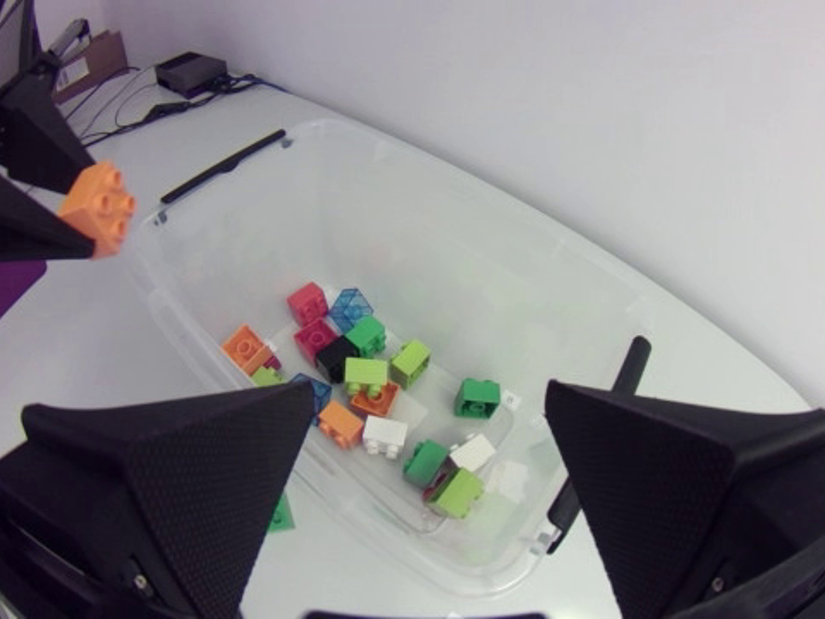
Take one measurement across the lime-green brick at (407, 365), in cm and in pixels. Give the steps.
True size ≈ 4.0 cm
Edge pixels: (394, 381), (424, 345)
Size in the image = √((424 - 394)² + (381 - 345)²) = 47 px
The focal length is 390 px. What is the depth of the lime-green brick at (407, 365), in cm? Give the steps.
Distance = focal length × true size / size in the image = 390 × 4.0 / 47 = 33.2 cm
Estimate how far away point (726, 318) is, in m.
0.431
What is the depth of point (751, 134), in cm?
28.8
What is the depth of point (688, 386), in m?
0.370
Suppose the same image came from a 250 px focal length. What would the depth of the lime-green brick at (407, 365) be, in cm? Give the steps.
Distance = focal length × true size / size in the image = 250 × 4.0 / 47 = 21.3 cm
